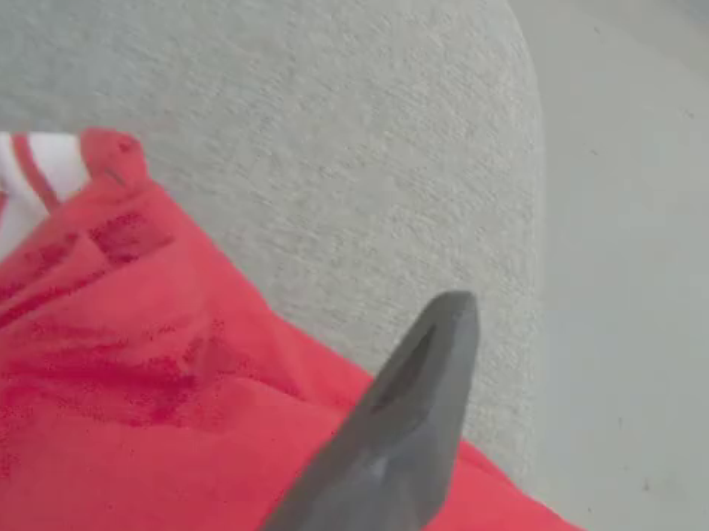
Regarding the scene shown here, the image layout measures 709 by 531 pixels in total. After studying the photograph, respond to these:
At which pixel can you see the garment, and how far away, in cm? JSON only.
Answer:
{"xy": [87, 384], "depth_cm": 16.9}

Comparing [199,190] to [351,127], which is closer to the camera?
[199,190]

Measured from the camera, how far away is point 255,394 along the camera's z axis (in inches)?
7.44

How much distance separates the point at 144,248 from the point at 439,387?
0.107 meters

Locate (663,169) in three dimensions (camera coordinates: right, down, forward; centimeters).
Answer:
(40.4, -12.9, 92.5)

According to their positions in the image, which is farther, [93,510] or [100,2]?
[100,2]

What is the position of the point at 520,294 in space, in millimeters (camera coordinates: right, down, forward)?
(63, 12, 283)

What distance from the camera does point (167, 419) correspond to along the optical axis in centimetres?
17.5

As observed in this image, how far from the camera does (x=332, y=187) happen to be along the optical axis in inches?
10.17

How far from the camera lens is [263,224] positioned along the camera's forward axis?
9.43 inches

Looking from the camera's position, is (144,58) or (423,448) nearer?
(423,448)

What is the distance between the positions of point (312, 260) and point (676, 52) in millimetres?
980

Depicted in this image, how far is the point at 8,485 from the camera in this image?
6.10 inches

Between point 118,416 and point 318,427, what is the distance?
0.153 feet

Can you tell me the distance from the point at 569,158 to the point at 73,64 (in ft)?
2.330

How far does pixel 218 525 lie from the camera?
0.171 metres

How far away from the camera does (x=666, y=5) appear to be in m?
1.051

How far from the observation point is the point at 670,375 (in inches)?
30.68

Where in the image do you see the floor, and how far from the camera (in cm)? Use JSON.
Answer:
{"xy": [682, 160], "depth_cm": 94.3}
